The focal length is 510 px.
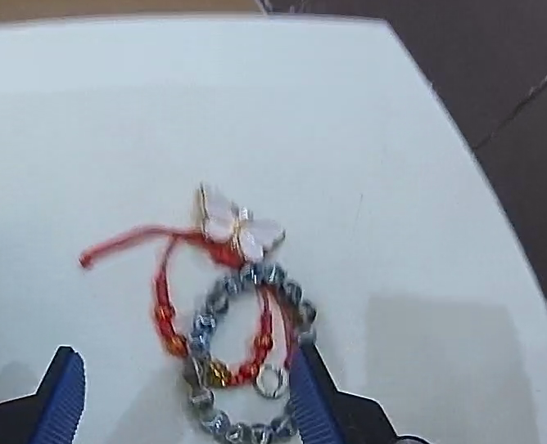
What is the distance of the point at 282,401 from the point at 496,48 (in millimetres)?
624

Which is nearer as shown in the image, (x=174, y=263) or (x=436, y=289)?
(x=174, y=263)

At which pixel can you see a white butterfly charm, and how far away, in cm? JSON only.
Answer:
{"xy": [237, 229], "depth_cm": 20.9}

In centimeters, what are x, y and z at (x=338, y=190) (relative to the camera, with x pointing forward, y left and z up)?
(24.5, -3.2, 1.6)

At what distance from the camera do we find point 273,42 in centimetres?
27.8

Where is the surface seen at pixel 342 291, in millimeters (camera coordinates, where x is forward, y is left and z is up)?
(219, -31, -30)

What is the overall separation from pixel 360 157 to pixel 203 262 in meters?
0.111

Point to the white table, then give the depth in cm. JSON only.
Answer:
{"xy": [102, 114], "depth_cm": 20.8}

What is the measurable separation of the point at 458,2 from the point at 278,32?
51.0 cm

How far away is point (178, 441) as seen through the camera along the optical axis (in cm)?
16.0

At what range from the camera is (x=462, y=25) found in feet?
2.183

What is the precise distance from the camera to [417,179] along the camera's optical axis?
27.3 centimetres

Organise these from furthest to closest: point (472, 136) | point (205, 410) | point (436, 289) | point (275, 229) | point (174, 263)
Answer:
1. point (472, 136)
2. point (436, 289)
3. point (275, 229)
4. point (174, 263)
5. point (205, 410)

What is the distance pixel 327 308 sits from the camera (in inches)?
8.33

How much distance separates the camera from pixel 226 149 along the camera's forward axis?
0.746 feet

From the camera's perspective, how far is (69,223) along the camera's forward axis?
0.587ft

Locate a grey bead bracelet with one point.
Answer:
(250, 352)

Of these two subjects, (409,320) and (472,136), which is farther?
(472,136)

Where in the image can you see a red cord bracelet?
(164,308)

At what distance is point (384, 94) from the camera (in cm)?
29.8

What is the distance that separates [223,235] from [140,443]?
3.53 inches
